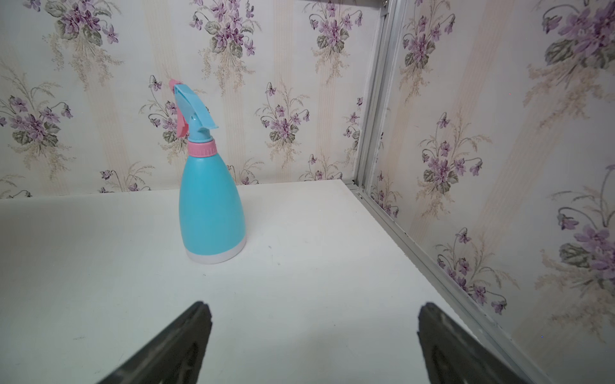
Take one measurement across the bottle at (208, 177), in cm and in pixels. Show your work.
True size: about 19.0 cm
Opposite edges: (202, 102), (215, 263)
Apparent size = sqrt((215 - 202)^2 + (263 - 102)^2) = 162 px
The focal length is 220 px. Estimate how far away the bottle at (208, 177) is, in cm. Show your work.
Distance = focal length * true size / apparent size = 220 * 19.0 / 162 = 25.8 cm
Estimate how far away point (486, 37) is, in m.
0.308
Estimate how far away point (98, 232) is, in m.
0.331
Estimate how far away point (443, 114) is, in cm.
37.8
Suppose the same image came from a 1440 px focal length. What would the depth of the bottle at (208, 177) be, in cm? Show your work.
Distance = focal length * true size / apparent size = 1440 * 19.0 / 162 = 168.9 cm
